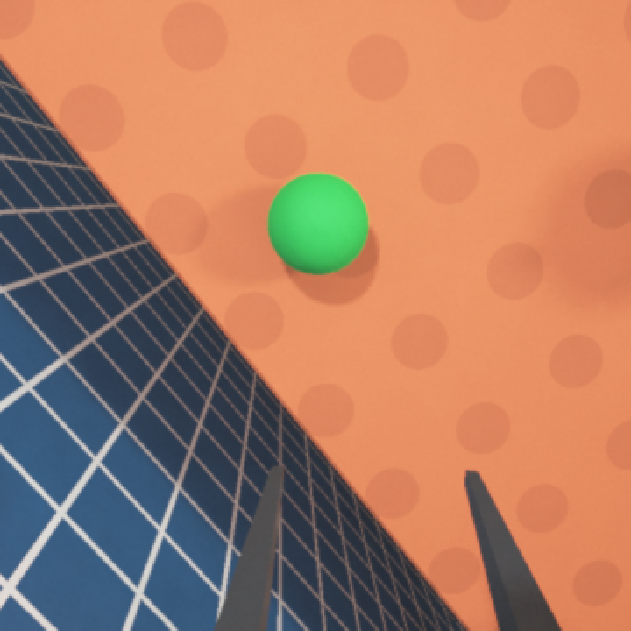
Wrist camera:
end effector approach distance the ball:
0.114 meters
the ball lateral position vs fingertips:
left: 0.017 meters
the surface at (524, 481) fingertip range:
0.196 meters
